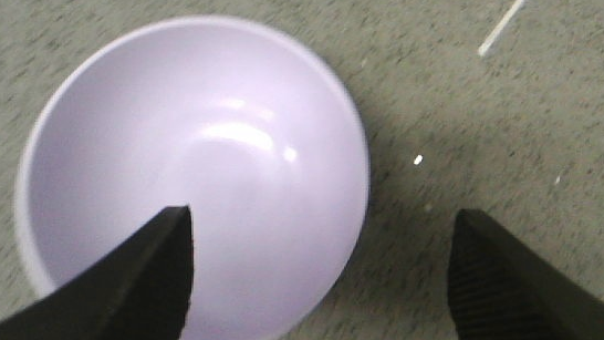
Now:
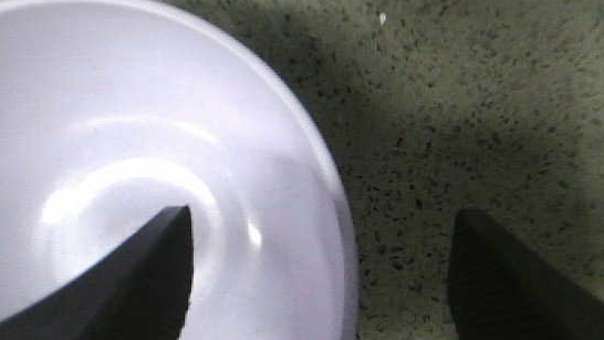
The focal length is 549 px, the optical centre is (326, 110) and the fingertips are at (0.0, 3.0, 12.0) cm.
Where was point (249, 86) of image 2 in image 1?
[303, 76]
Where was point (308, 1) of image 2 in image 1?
[319, 49]
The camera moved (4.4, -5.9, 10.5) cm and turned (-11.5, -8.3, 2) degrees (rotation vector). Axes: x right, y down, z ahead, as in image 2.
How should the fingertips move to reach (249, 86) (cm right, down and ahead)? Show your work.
In image 1: (303, 76)
Lens distortion: small
Without the rotation = (303, 76) rotated by (11.5, 8.3, -2) degrees = (380, -39)
Shift in x = 380 - 249 = 131 px
Pixels from centre = 380 - 326 = 54 px
Depth = (focal length * move right - pixels from centre * move ahead) / shift = (549 * 4.4 - 54 * 10.5) / 131 = (2415.6 - 567) / 131 = 1848.6 / 131 = 14.1 cm
Right of the camera = (x - centre x) * depth / focal length = (249 - 326) * 14.1 / 549 = -2.0 cm
Down from the camera = (y - centre y) * depth / focal length = (86 - 110) * 14.1 / 549 = -0.6 cm
From the fingertips = (right, down, depth) - fingertips = (-2.0, -0.6, 14.1) - (0.0, 3.0, 12.0) = (-2.0, -3.6, 2.1) cm
Between the fingers? no
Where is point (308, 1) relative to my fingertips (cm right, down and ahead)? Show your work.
In image 1: (319, 49)
Lens distortion: small
Without the rotation = (319, 49) rotated by (11.5, 8.3, -2) degrees = (396, -69)
Shift in x = 396 - 308 = 88 px
Pixels from centre = 396 - 326 = 70 px
Depth = (focal length * move right - pixels from centre * move ahead) / shift = (549 * 4.4 - 70 * 10.5) / 88 = (2415.6 - 735) / 88 = 1680.6 / 88 = 19.1 cm
Right of the camera = (x - centre x) * depth / focal length = (308 - 326) * 19.1 / 549 = -0.6 cm
Down from the camera = (y - centre y) * depth / focal length = (1 - 110) * 19.1 / 549 = -3.8 cm
From the fingertips = (right, down, depth) - fingertips = (-0.6, -3.8, 19.1) - (0.0, 3.0, 12.0) = (-0.6, -6.8, 7.1) cm
Between the fingers? no
